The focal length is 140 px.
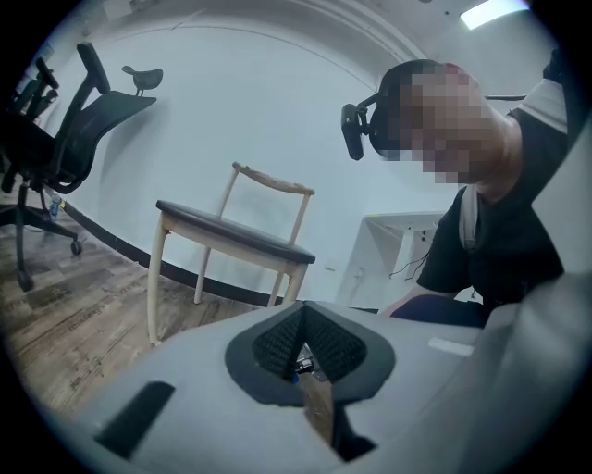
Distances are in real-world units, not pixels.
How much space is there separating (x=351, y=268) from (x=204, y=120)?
1.38m

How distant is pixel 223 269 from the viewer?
69.3cm

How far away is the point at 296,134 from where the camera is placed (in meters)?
0.78

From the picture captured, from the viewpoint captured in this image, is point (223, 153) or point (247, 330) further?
point (223, 153)

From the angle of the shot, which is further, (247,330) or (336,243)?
(336,243)

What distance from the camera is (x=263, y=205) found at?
0.75 m

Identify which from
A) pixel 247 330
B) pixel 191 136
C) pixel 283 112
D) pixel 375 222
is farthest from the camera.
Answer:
pixel 375 222

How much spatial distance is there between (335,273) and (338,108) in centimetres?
127.1

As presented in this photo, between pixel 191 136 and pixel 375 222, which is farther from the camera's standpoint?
pixel 375 222

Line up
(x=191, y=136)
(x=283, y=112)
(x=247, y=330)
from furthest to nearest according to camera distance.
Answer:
(x=283, y=112) → (x=191, y=136) → (x=247, y=330)

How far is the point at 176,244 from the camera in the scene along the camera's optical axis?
60.6cm

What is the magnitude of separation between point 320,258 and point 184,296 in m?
0.79

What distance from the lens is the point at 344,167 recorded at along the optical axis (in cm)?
89.5

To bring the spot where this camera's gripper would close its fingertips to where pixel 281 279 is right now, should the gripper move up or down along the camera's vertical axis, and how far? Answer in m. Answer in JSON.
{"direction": "down", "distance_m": 0.144}

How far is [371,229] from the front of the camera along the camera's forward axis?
3.276 feet

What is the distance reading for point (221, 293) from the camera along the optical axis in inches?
26.98

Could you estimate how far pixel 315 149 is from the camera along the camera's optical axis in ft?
2.70

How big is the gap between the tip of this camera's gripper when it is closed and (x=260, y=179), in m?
0.64

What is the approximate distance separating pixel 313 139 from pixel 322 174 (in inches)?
9.98

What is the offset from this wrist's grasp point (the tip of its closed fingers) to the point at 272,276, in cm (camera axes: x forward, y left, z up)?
(67.3, 16.4, -18.5)

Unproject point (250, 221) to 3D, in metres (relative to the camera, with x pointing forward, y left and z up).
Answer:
(0.731, 0.267, 0.075)

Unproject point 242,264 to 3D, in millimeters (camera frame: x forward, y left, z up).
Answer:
(728, 311, -159)

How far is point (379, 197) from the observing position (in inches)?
39.88

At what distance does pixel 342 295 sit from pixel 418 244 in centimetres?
61.6

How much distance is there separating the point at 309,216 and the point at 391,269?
36.74 inches

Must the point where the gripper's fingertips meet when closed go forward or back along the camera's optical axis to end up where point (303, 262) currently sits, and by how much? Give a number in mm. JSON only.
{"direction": "forward", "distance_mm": 170}

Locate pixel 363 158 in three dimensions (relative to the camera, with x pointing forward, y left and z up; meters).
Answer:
(0.947, -0.502, 0.597)
